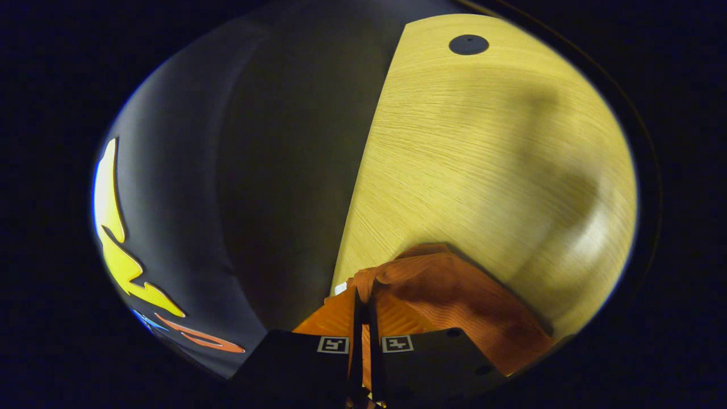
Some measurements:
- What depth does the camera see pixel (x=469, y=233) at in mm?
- 157 mm
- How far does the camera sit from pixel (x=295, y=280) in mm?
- 329 mm
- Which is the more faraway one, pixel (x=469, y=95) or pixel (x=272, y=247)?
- Pixel (x=272, y=247)
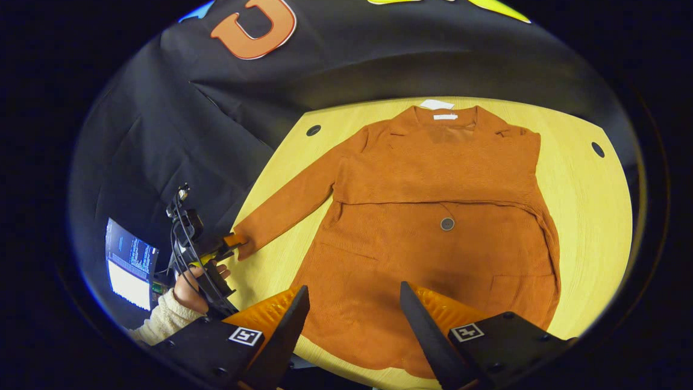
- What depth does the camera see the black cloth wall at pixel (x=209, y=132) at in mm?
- 641 mm
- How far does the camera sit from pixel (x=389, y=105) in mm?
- 525 mm
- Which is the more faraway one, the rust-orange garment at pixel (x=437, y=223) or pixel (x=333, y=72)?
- Pixel (x=333, y=72)
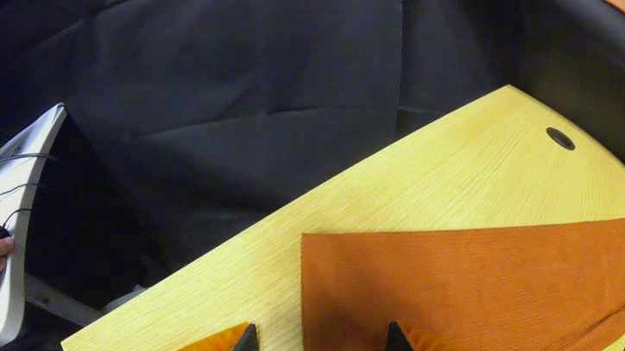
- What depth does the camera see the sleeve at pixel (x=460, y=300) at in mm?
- 134 mm
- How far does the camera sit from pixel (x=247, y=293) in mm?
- 142 mm
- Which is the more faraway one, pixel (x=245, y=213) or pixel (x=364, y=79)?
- Pixel (x=245, y=213)
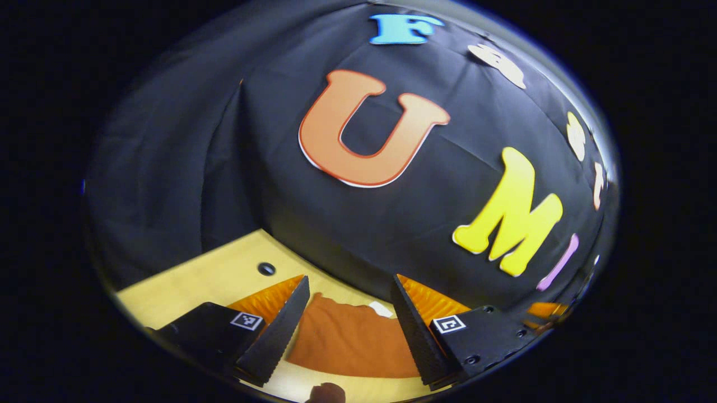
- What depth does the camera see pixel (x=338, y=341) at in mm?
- 351 mm
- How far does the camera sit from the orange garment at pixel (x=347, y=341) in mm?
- 359 mm
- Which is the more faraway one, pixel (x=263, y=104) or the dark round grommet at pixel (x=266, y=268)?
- The dark round grommet at pixel (x=266, y=268)
